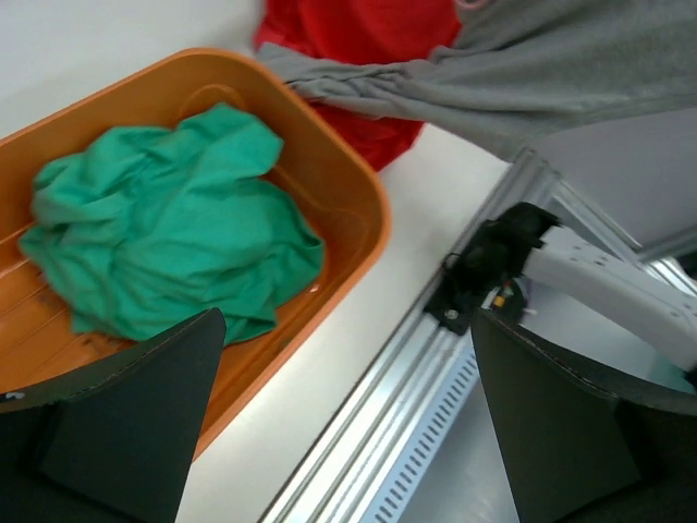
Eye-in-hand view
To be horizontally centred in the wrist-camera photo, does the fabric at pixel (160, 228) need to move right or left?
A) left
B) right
B
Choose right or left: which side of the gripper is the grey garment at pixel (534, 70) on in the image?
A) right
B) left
A
